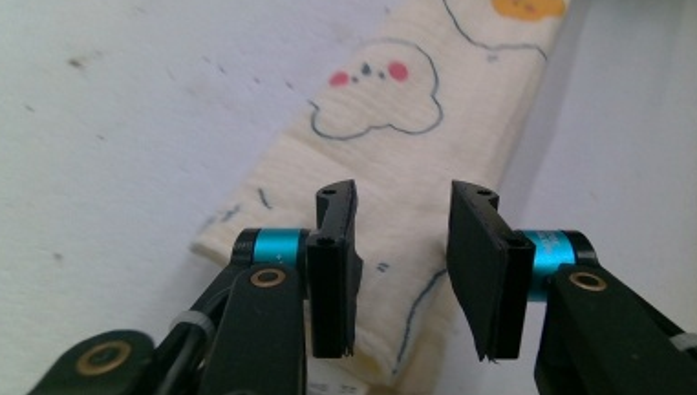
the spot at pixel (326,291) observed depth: 7.4 cm
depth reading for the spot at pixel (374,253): 10.5 cm
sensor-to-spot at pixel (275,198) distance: 11.5 cm
